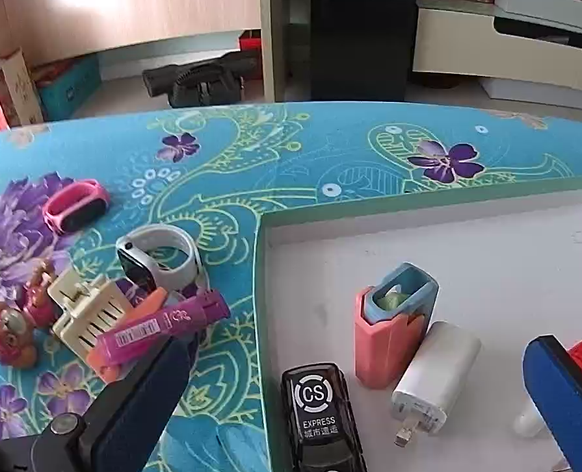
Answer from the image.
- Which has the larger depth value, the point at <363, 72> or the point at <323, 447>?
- the point at <363, 72>
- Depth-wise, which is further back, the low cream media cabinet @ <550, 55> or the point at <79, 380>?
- the low cream media cabinet @ <550, 55>
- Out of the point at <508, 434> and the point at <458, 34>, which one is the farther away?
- the point at <458, 34>
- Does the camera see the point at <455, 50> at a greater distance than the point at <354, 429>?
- yes
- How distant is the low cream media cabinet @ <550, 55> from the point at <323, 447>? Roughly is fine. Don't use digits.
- one hundred forty-four centimetres
